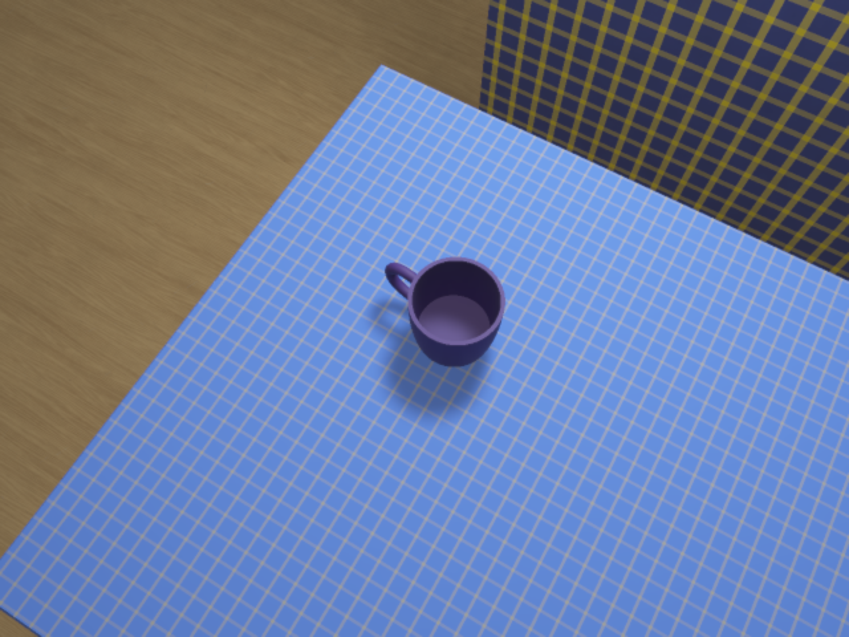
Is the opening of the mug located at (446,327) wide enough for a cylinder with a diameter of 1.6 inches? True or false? true
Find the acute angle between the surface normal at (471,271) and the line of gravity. about 88°
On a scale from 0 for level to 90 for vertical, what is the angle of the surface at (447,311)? about 0°
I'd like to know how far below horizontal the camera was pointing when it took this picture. about 66°
